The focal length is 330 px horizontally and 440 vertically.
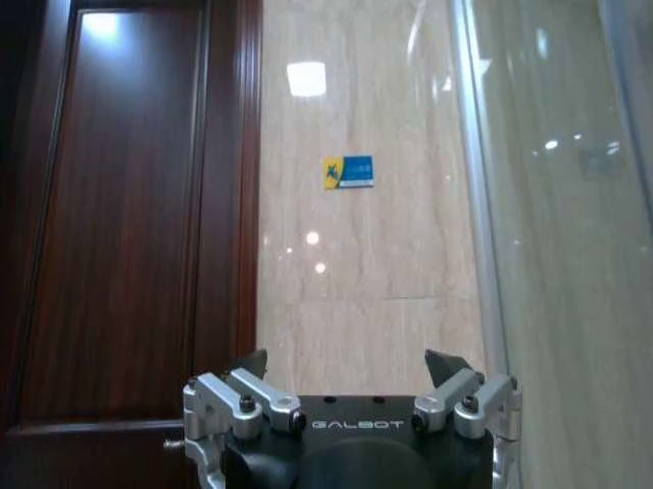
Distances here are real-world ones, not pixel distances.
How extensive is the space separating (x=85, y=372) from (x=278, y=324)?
0.47 m

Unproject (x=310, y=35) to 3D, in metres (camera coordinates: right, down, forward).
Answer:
(-0.046, -0.413, 0.851)

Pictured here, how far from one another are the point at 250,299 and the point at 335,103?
0.41 metres

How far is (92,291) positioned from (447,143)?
89.1 centimetres

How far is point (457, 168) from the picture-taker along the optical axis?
0.76 metres

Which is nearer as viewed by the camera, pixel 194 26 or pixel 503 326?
pixel 503 326

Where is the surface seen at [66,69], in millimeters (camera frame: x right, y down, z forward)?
(-728, -375, 918)

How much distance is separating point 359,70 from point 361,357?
1.710ft

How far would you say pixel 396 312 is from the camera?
0.70m

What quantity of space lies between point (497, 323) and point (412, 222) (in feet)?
0.76

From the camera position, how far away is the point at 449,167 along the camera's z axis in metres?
0.76

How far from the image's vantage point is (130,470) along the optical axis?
719 millimetres

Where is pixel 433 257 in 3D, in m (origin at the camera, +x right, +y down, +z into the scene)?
(0.227, 0.013, 0.721)

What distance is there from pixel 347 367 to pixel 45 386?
69.7cm

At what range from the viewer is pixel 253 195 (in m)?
0.75

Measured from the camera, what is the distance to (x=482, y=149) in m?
0.74

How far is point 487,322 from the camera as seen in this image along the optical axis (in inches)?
26.75

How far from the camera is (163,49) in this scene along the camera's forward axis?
0.93 meters

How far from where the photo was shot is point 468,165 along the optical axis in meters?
0.75
